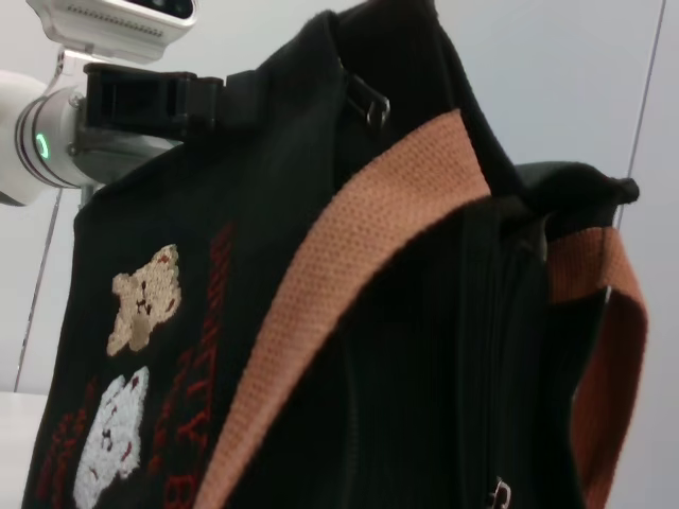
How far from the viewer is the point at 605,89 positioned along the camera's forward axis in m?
0.673

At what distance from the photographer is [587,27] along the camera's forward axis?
2.321 feet

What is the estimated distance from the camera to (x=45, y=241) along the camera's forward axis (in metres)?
0.755

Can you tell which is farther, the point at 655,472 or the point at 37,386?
the point at 37,386

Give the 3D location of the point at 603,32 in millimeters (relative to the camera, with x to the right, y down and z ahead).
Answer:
(272, -238, 689)

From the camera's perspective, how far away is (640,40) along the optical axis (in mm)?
651

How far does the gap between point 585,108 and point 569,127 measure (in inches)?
0.97

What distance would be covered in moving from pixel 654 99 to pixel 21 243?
693 mm

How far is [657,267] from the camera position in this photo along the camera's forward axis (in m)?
0.592

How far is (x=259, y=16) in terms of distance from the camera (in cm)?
84.8

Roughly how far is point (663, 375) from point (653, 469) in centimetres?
8.2

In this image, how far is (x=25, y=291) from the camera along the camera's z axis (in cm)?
75.2

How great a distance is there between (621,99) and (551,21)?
0.151 meters

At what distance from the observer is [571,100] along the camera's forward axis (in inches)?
27.80

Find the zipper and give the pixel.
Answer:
(483,350)

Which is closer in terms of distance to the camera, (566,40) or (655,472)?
(655,472)

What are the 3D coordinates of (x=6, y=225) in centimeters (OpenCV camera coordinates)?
(-38.3, -3.4, 73.2)

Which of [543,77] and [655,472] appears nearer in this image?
[655,472]
